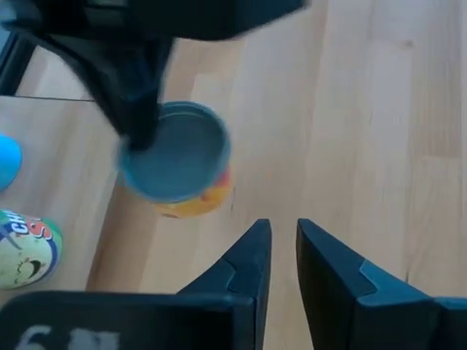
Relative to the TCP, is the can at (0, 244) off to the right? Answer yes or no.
no

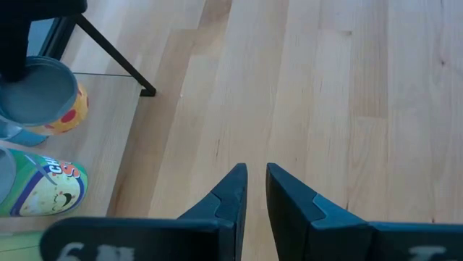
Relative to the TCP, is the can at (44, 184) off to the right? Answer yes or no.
no

